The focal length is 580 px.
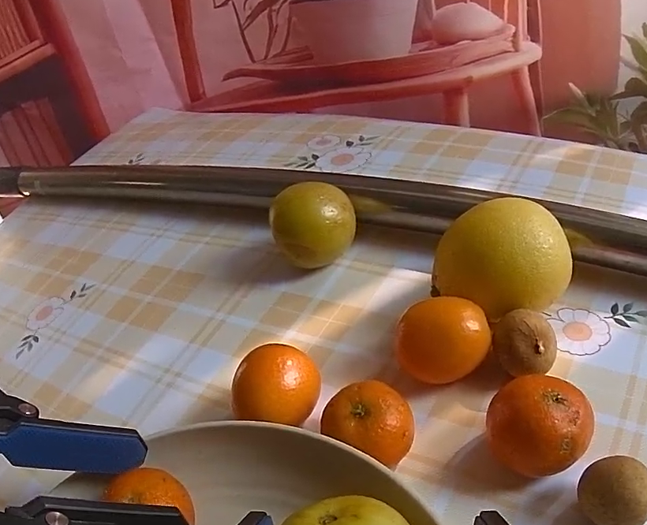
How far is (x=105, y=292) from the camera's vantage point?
1.177 ft

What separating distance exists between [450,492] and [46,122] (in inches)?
25.83

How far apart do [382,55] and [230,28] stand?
0.17m

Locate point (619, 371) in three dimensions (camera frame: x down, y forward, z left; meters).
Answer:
(0.042, 0.224, -0.125)

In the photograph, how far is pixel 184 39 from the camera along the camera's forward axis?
635 millimetres

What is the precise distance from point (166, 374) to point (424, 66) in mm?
510

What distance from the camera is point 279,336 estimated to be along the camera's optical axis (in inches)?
11.34

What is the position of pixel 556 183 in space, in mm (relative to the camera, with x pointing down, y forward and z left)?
(-54, 348, -143)

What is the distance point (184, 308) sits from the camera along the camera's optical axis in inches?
12.77

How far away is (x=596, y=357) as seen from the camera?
233 millimetres

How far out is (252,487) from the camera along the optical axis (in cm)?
20.7

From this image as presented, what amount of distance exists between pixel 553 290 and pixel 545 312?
2.9 centimetres

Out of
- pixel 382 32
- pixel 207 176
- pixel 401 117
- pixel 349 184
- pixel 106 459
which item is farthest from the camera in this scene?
pixel 401 117

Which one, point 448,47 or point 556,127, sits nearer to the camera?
point 448,47

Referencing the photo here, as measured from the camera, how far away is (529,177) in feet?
1.18

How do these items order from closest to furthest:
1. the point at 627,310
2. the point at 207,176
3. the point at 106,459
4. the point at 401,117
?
the point at 106,459
the point at 627,310
the point at 207,176
the point at 401,117

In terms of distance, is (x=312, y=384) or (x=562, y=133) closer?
(x=312, y=384)

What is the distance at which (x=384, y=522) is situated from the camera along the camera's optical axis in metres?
0.15

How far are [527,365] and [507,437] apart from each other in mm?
39

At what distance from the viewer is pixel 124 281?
0.36 metres

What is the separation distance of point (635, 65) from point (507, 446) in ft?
2.21

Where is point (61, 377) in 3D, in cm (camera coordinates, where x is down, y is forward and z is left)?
(5.9, 30.4, 14.8)

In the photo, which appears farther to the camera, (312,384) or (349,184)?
(349,184)
